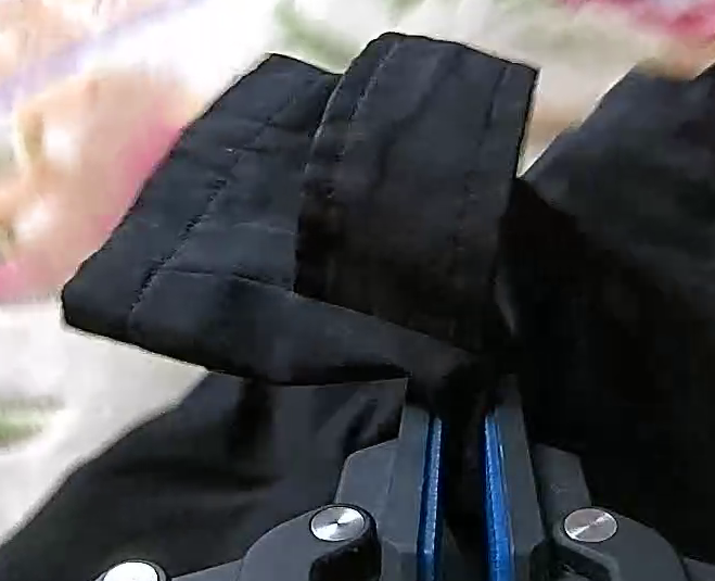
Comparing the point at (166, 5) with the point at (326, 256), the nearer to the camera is the point at (326, 256).
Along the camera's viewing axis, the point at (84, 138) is 12.5 in out.
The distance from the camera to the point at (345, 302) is 4.5 in.
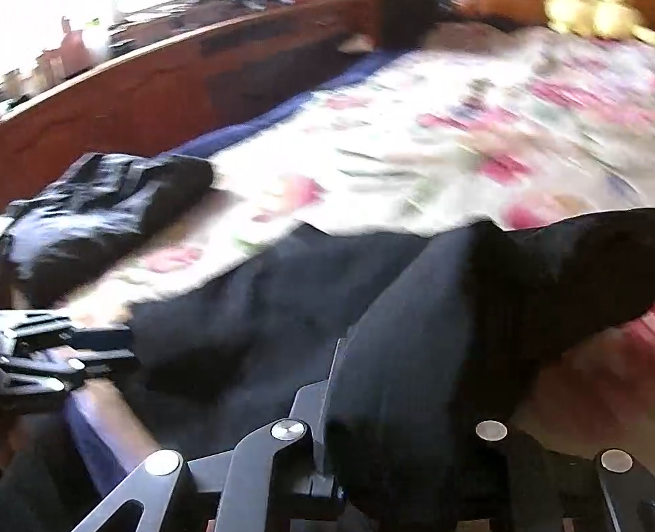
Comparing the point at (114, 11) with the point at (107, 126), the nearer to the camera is the point at (107, 126).
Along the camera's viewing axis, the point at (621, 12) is 44.5 in out.
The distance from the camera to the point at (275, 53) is 62.1 in.
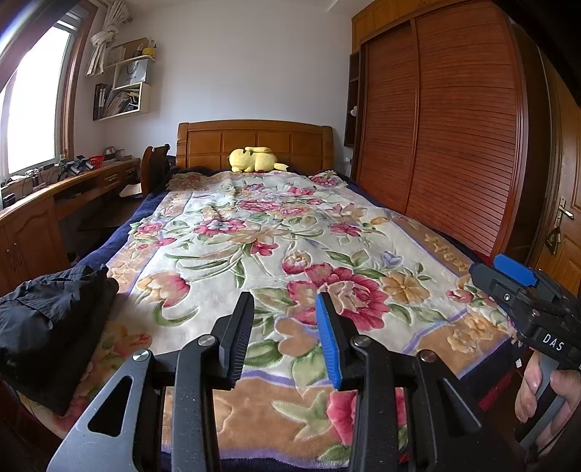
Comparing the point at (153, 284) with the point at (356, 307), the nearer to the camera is the point at (356, 307).
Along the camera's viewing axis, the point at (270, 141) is 73.0 in out.
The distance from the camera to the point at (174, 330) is 13.1 in.
